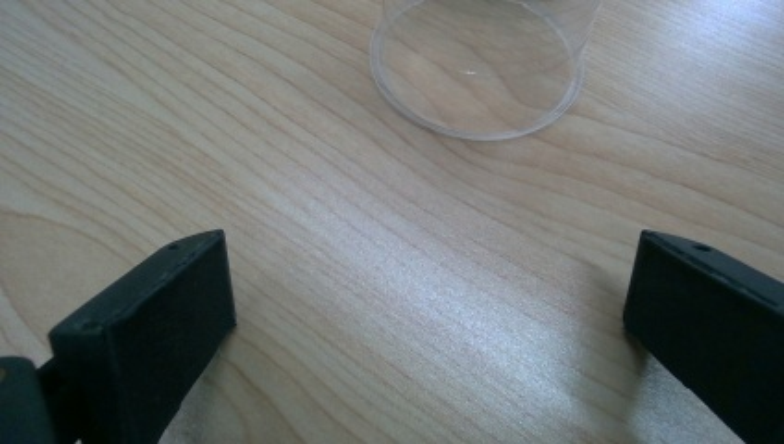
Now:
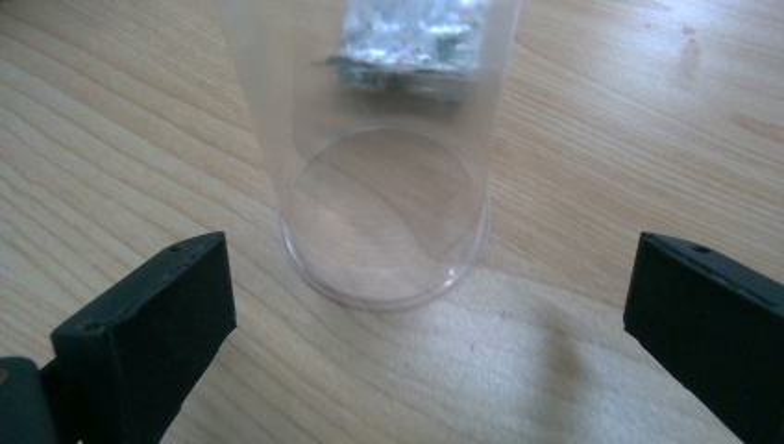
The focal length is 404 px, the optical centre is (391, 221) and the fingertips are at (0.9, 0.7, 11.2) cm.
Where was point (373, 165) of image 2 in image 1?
[463, 23]
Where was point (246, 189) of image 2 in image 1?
[336, 34]
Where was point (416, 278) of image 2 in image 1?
[507, 117]
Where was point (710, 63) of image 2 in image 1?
out of view
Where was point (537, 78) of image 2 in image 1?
out of view
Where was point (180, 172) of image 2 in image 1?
[270, 14]
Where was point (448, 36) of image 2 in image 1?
out of view
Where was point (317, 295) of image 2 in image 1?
[407, 123]
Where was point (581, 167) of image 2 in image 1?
[675, 40]
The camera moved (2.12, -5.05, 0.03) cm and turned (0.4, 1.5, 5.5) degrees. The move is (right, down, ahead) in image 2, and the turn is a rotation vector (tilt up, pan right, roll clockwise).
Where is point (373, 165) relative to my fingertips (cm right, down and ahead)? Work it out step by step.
Same point in image 1: (463, 23)
Lens distortion: small
Corrected for the turn = (463, 23) rotated by (-0.4, -1.5, -5.5) degrees = (433, 22)
Shift in y = 22 - 165 = -143 px
Pixels from centre = 22 - 221 = -199 px
Depth = (focal length * move down - pixels from centre * move ahead) / shift = (404 * (-5.05) - (-199) * 0.03) / (-143) = (-2040.2 - (-5.97)) / (-143) = -2034.23 / (-143) = 14.2 cm
Right of the camera = (x - centre x) * depth / focal length = (373 - 391) * 14.2 / 404 = -0.6 cm
Down from the camera = (y - centre y) * depth / focal length = (165 - 221) * 14.2 / 404 = -2.0 cm
From the fingertips = (right, down, depth) - fingertips = (-0.6, -2.0, 14.2) - (0.9, 0.7, 11.2) = (-1.5, -2.7, 3.0) cm
Between the fingers? no
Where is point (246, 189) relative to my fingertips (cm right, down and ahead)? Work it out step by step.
Same point in image 1: (336, 34)
Lens distortion: small
Corrected for the turn = (336, 34) rotated by (-0.4, -1.5, -5.5) degrees = (308, 43)
Shift in y = 43 - 189 = -146 px
Pixels from centre = 43 - 221 = -178 px
Depth = (focal length * move down - pixels from centre * move ahead) / shift = (404 * (-5.05) - (-178) * 0.03) / (-146) = (-2040.2 - (-5.34)) / (-146) = -2034.86 / (-146) = 13.9 cm
Right of the camera = (x - centre x) * depth / focal length = (246 - 391) * 13.9 / 404 = -5.0 cm
Down from the camera = (y - centre y) * depth / focal length = (189 - 221) * 13.9 / 404 = -1.1 cm
From the fingertips = (right, down, depth) - fingertips = (-5.0, -1.1, 13.9) - (0.9, 0.7, 11.2) = (-5.9, -1.8, 2.7) cm
Between the fingers? no
